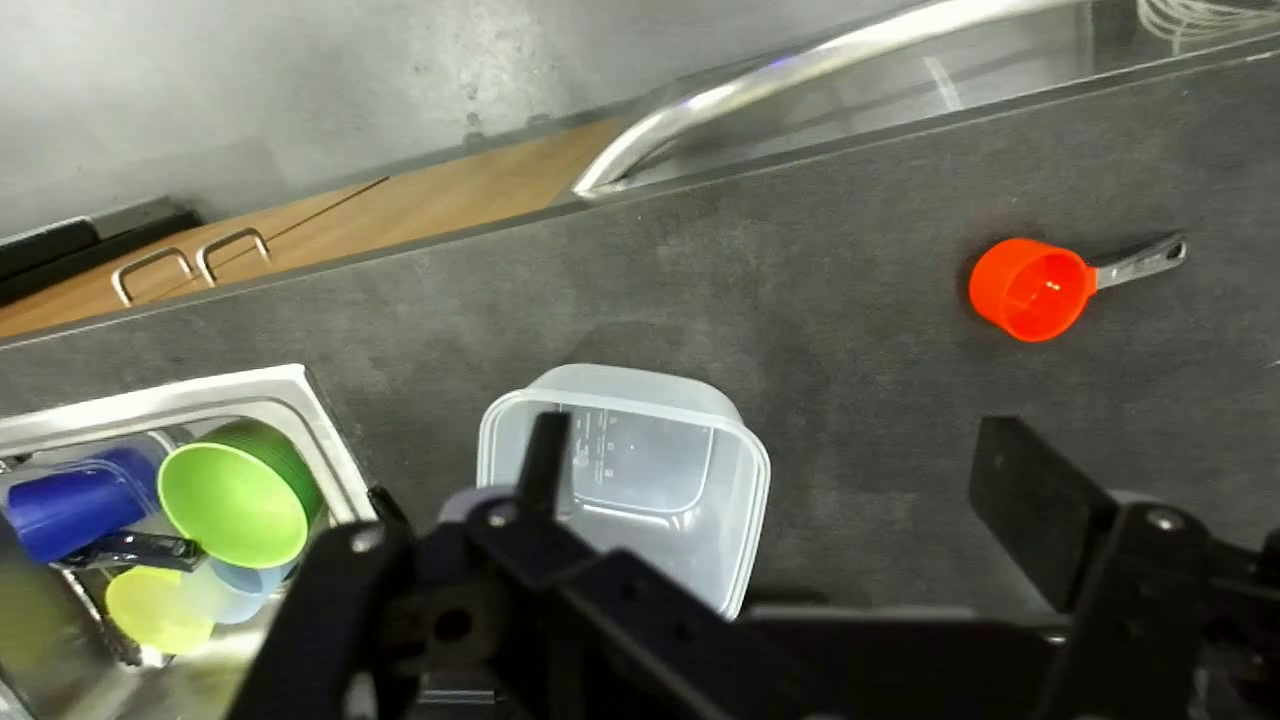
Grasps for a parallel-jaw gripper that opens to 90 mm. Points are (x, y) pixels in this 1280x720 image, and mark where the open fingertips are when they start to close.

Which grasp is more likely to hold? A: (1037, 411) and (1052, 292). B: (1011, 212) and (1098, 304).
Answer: B

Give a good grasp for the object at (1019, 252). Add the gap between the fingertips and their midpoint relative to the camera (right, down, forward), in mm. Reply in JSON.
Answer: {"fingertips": [[987, 338], [1087, 225]], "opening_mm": 82, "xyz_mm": [229, -44, 428]}

